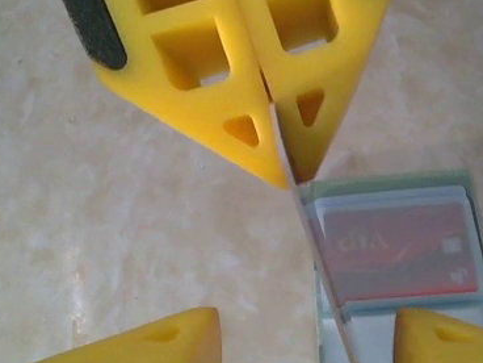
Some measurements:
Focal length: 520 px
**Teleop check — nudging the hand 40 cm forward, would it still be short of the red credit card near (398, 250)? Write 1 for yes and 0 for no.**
0

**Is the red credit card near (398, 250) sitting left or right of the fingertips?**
Looks like right.

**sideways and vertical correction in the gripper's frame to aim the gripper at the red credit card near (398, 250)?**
Go 5.5 cm right and 11.9 cm down.

